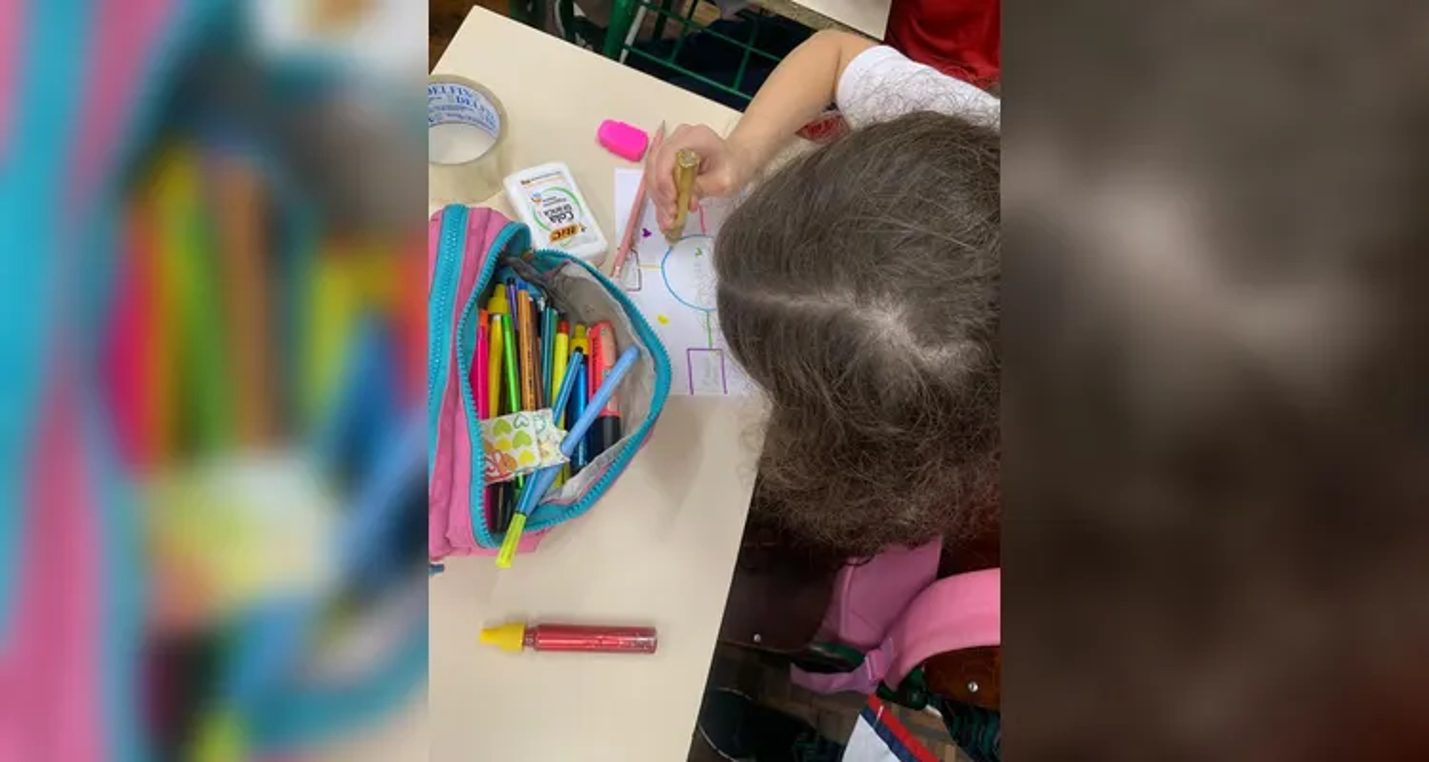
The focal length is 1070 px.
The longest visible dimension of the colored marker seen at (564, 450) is 153 millimeters.
